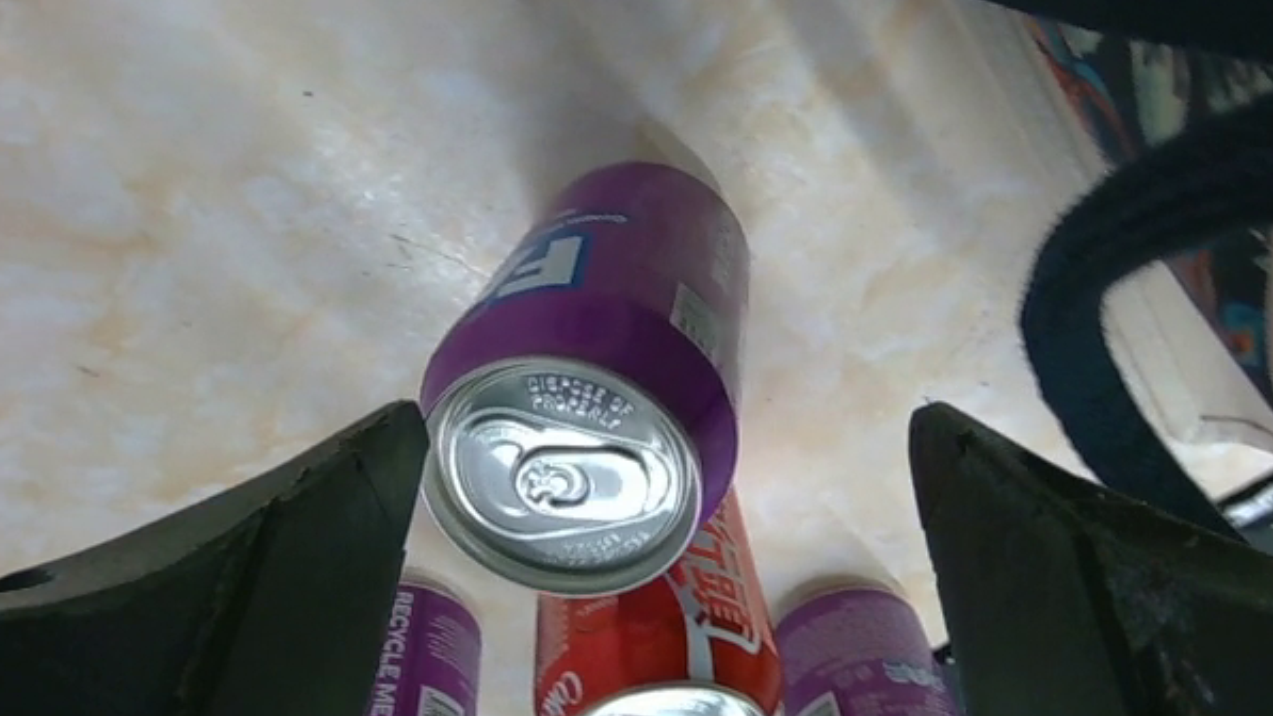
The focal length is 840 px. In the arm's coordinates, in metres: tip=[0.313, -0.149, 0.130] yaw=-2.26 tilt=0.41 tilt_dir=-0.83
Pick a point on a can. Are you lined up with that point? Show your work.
Can: pixel (578, 397)
Spot straight below the gripper: (668, 425)
Error right in the picture ≈ -0.017 m
Error up in the picture ≈ 0.004 m
Picture right, in the arm's axes = (cos(yaw), sin(yaw)) = (cos(-2.26), sin(-2.26)) = (-0.636, -0.772)
Picture up, in the arm's axes = (-sin(yaw), cos(yaw)) = (0.772, -0.636)
Move = error right × picture right + error up × picture up = -0.017 × (-0.636, -0.772) + 0.004 × (0.772, -0.636) = (0.014, 0.011) m
New position = tip + move = (0.313, -0.149) + (0.014, 0.011) = (0.327, -0.138) m
Distance to move = √(0.014² + 0.011²) = 0.018 m
Lined up (within 0.02 m)? 0.018 < 0.02, so yes
